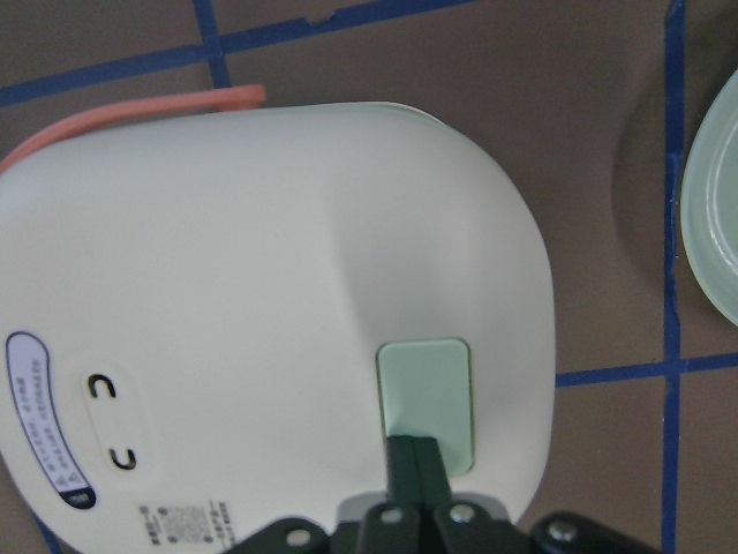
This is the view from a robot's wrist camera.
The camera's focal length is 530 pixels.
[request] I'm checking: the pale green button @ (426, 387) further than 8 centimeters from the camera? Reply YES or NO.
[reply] YES
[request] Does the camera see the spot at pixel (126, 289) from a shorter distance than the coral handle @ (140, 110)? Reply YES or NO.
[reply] YES
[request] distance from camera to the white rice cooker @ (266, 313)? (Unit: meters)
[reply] 0.143 meters
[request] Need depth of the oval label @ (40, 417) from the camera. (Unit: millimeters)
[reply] 161 millimeters
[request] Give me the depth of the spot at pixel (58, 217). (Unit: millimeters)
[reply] 143 millimeters
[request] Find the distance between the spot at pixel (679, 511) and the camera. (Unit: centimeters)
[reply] 37.6 centimeters
